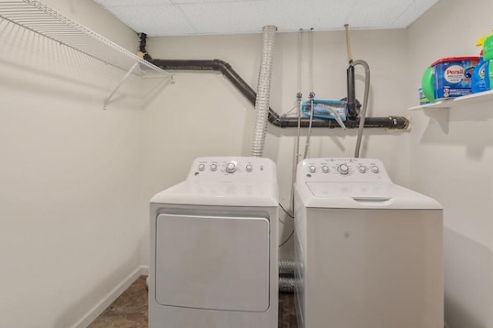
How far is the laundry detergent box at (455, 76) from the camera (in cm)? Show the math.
Edges: (431, 65), (476, 65)
True size ≈ 26.2 cm
Apparent size = 476 - 431 = 45 px
Focal length ≈ 230 px
Distance = focal length * true size / apparent size = 230 * 26.2 / 45 = 133.9 cm
